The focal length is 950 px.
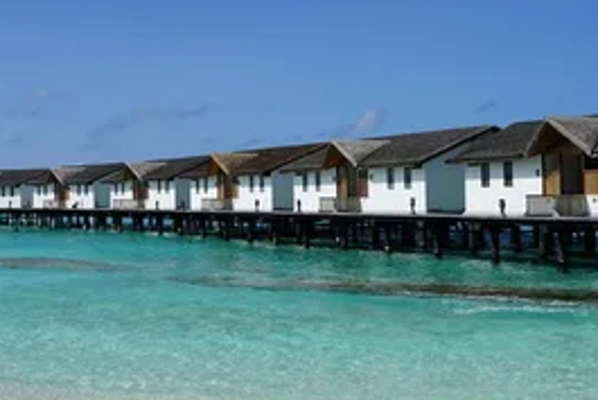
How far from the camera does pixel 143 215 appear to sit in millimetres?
64465

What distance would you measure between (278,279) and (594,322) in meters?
12.7

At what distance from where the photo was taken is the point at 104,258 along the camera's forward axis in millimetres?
43783

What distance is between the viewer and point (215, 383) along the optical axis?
14651mm

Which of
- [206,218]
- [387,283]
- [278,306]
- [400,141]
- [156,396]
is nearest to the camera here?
[156,396]

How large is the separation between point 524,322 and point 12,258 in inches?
1185

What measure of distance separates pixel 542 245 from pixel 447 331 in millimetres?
16954

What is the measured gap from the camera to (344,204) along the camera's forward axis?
46.5 meters

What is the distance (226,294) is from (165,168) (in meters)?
39.8

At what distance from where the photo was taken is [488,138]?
39286mm

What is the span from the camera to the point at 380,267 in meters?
35.7

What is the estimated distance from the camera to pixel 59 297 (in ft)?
89.8

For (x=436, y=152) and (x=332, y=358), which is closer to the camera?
(x=332, y=358)

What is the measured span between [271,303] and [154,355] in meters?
7.80

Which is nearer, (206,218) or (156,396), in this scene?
(156,396)

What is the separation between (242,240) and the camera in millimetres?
54912

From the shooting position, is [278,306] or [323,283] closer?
[278,306]

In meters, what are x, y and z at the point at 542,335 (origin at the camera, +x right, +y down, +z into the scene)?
(4.78, 2.66, 19.16)

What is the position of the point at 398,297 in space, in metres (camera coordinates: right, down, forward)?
(2.63, 2.59, 25.74)

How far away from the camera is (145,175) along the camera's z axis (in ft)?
220

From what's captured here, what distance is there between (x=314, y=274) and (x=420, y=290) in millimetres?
6703

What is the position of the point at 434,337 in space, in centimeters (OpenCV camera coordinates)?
(263, 269, 1892)

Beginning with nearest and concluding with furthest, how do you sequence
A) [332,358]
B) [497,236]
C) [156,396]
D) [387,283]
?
[156,396] → [332,358] → [387,283] → [497,236]
